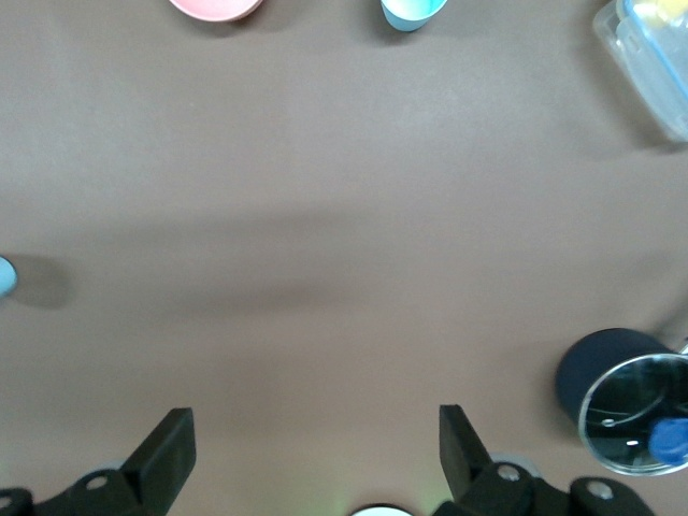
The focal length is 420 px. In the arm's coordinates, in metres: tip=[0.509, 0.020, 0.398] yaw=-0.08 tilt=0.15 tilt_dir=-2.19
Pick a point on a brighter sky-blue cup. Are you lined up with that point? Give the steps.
Brighter sky-blue cup: pixel (402, 16)
Where the gripper would land: (358, 231)
Gap right in the image ≈ 0.050 m
Gap up in the image ≈ 0.241 m
Image right, in the arm's axes = (cos(yaw), sin(yaw)) = (cos(-0.08), sin(-0.08)) = (0.997, -0.080)
Image up, in the arm's axes = (-sin(yaw), cos(yaw)) = (0.080, 0.997)
Move = gap right · image right + gap up · image up = 0.050 · (0.997, -0.080) + 0.241 · (0.080, 0.997) = (0.069, 0.236) m
Target = tip + move = (0.509, 0.020) + (0.069, 0.236) = (0.578, 0.256) m
Length of the move = √(0.069² + 0.236²) = 0.246 m
Lined up (within 0.02 m)? 0.246 ≥ 0.02, so no
